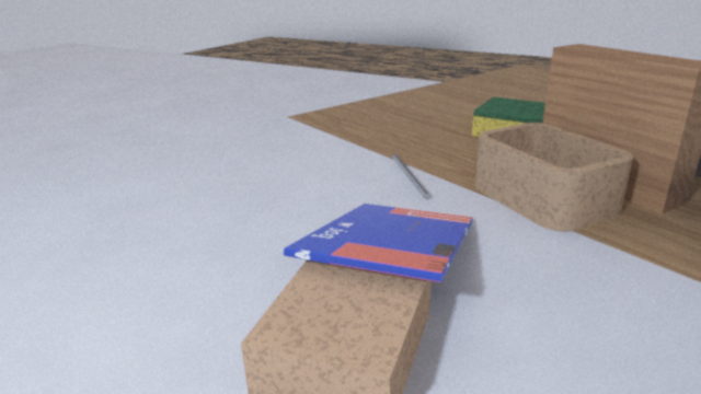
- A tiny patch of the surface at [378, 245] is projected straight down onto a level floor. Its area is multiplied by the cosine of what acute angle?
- 15 degrees
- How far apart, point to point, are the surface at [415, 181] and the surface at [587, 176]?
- 12.3 cm
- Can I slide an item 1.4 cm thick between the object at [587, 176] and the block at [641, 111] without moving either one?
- no
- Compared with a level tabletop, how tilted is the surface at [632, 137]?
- 90 degrees
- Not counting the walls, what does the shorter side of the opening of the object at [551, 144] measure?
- 5.3 cm
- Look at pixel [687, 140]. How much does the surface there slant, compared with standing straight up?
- 0 degrees
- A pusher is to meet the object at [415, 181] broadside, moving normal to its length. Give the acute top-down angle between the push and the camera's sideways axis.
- 11 degrees
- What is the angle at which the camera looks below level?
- 25 degrees
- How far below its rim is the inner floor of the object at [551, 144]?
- 3.4 cm
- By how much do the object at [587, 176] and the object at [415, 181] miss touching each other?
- 3.9 cm
